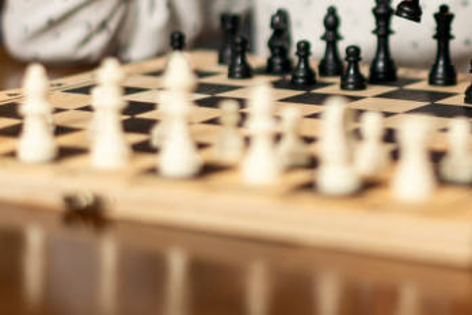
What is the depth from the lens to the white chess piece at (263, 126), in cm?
124.1
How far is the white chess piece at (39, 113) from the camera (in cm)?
129.0
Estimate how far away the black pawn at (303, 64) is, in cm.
150.9
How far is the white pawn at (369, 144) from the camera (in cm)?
124.9
